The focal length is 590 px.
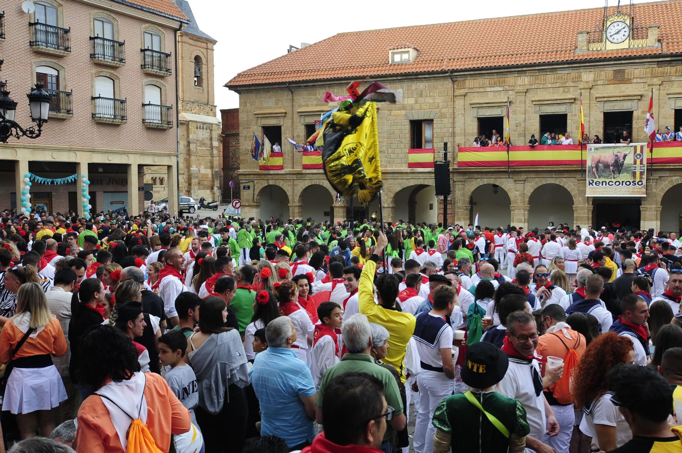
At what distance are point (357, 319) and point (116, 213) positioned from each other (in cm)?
2600

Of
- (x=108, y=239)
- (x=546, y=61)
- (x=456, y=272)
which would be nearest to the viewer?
(x=456, y=272)

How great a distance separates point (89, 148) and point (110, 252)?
1831 cm

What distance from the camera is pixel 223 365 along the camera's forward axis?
4.59 meters

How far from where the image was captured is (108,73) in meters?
25.9

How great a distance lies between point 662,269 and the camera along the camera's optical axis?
9.60 m

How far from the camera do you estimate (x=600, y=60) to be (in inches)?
993

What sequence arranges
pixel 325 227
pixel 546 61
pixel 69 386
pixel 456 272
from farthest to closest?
pixel 546 61, pixel 325 227, pixel 456 272, pixel 69 386

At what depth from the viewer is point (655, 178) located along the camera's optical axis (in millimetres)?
24938

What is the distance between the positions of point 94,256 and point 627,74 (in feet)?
75.6

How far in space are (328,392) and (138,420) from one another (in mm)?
1300

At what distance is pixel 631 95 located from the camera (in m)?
25.1

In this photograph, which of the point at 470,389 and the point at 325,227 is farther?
the point at 325,227

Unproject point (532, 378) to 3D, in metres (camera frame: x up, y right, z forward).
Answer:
(-1.07, 1.34, 4.12)

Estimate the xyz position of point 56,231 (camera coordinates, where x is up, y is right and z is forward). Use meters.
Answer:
(-0.13, -6.79, 14.06)

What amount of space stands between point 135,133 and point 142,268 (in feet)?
64.6

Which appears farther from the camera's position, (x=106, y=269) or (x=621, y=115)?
(x=621, y=115)

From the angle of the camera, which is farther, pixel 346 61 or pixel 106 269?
pixel 346 61

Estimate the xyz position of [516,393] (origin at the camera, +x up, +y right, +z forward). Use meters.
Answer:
(-1.16, 1.21, 4.09)

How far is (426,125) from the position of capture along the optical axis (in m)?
28.9

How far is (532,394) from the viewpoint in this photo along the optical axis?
4098 millimetres

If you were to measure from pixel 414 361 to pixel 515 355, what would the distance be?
111 cm

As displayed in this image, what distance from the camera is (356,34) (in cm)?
3306
